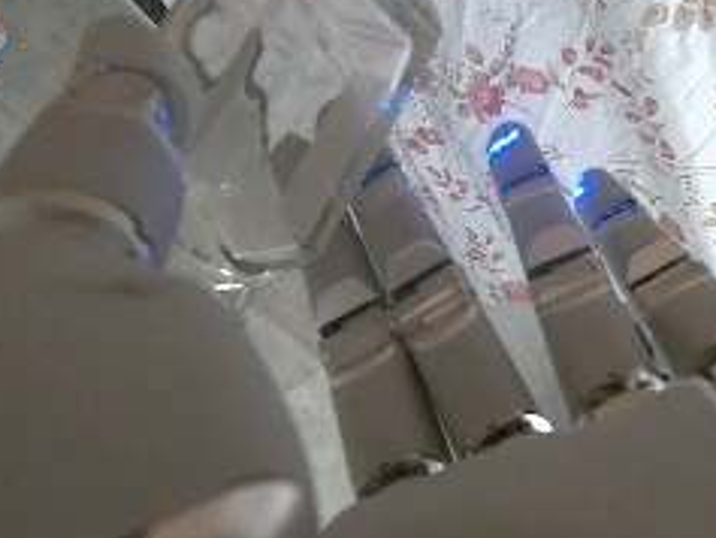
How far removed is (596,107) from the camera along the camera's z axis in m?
0.664

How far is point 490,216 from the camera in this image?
910mm

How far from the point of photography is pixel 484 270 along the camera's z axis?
3.385 feet

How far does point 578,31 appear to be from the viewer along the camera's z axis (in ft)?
1.997

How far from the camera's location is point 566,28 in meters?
0.614

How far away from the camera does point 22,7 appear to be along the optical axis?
0.938 m

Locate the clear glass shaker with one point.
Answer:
(288,55)

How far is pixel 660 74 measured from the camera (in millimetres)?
576

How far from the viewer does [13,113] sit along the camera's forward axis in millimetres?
928
